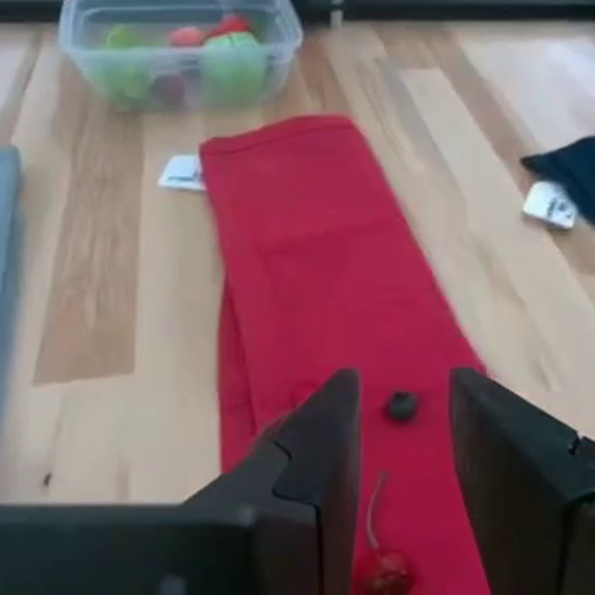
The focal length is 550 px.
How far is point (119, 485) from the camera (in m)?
0.233
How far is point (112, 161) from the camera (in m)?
0.378
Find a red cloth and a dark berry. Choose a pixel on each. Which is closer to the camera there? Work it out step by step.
Red cloth: at (316, 255), depth ≈ 32.3 cm
Dark berry: at (400, 405), depth ≈ 25.8 cm
Compare the depths: 25.8 < 32.3
Closer to the camera: dark berry
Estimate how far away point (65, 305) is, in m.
0.293
